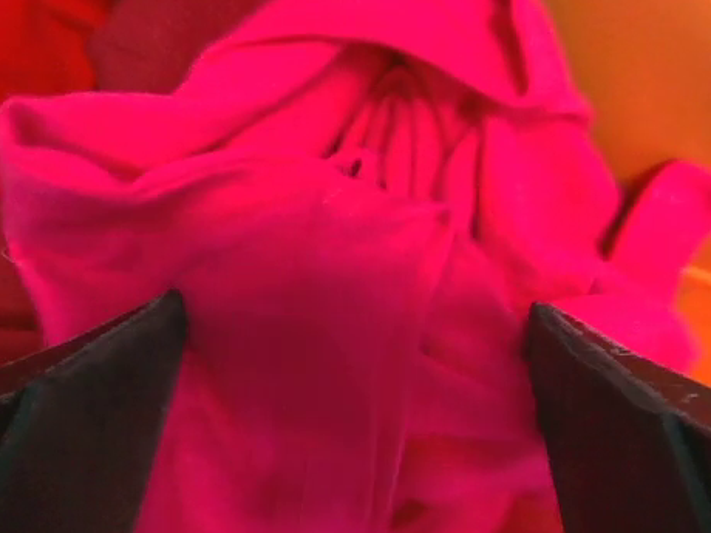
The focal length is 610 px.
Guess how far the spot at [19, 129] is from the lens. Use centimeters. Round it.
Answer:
Depth: 12 centimetres.
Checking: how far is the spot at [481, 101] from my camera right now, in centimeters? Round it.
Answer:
I'd say 15 centimetres.
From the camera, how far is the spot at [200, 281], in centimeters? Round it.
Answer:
Its depth is about 14 centimetres.
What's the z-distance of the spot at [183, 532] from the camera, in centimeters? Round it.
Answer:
14 centimetres, roughly.
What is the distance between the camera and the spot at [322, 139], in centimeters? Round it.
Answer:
That's 15 centimetres.
